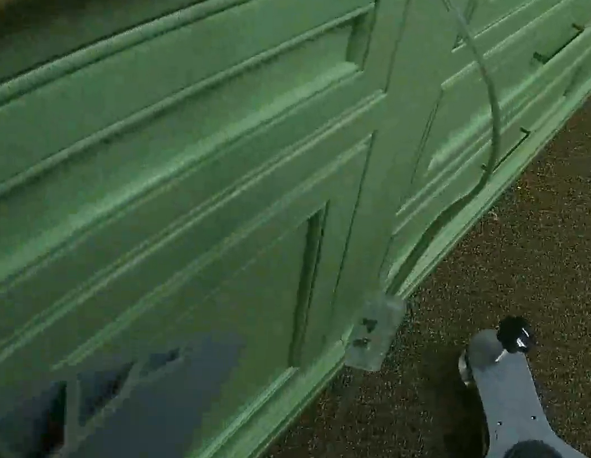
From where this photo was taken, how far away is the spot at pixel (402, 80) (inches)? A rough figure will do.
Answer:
The depth is 17 inches.
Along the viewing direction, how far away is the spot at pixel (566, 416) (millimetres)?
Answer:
It's about 863 millimetres away.
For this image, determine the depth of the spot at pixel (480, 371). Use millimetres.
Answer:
The spot at pixel (480, 371) sits about 815 millimetres away.
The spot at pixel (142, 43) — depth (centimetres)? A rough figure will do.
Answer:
I'd say 22 centimetres.
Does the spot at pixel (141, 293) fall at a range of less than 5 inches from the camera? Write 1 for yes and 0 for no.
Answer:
0
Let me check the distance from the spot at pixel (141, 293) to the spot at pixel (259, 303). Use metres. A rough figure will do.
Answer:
0.18 metres
